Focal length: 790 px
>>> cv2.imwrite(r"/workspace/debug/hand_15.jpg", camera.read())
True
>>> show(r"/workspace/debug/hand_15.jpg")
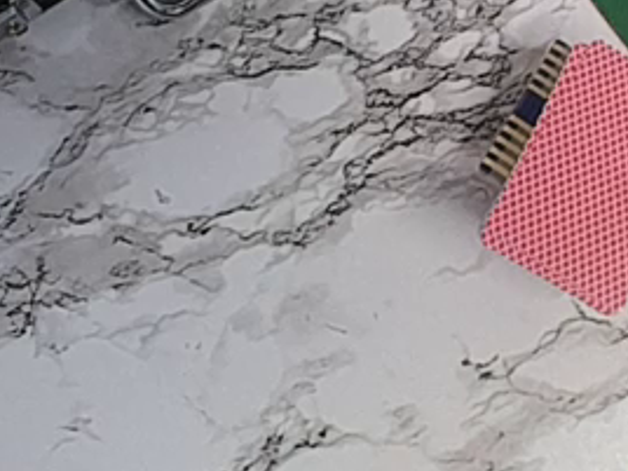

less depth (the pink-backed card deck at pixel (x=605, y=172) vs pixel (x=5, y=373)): The pink-backed card deck at pixel (x=605, y=172)
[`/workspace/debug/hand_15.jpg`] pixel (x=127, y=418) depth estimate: 13.0 inches
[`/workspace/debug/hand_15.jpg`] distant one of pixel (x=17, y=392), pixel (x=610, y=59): Pixel (x=17, y=392)
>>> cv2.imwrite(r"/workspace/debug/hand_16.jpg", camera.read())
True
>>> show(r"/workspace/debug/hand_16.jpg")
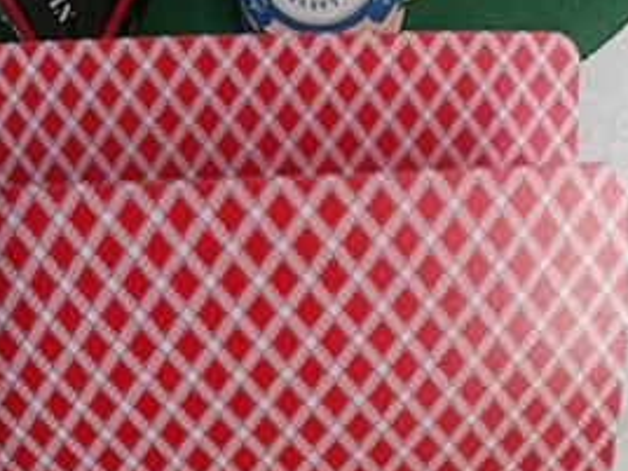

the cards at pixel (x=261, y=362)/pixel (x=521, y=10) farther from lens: Pixel (x=521, y=10)
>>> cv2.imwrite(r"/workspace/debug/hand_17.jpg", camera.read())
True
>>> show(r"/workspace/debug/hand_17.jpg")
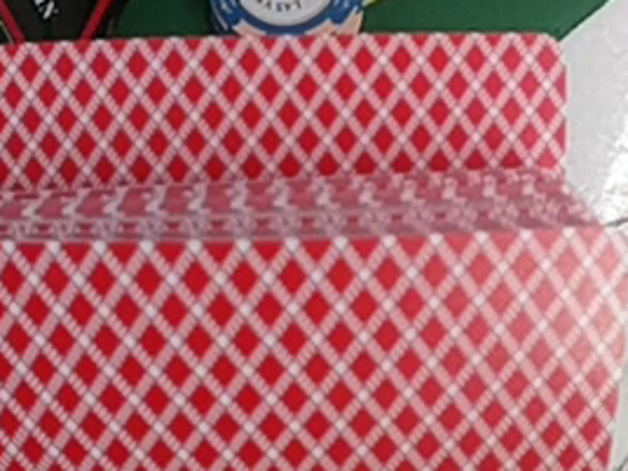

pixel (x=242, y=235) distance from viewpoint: 2.5 inches
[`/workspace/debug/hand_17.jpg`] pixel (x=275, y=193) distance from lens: 2.9 inches
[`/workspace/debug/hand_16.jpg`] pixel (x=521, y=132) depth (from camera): 3.0 inches
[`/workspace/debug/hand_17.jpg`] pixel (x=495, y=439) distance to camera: 2.7 inches
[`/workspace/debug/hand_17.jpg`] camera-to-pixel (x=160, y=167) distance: 3.1 inches
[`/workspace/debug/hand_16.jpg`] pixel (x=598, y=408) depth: 2.6 inches
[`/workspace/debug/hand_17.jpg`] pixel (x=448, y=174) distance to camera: 3.1 inches
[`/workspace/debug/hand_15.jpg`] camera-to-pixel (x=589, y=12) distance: 12.9 inches
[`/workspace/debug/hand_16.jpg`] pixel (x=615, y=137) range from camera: 7.8 inches
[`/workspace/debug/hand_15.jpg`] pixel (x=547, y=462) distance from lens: 12.5 inches
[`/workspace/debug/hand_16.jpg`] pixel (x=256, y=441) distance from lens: 2.6 inches
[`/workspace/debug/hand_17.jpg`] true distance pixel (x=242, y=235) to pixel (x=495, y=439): 1.1 inches
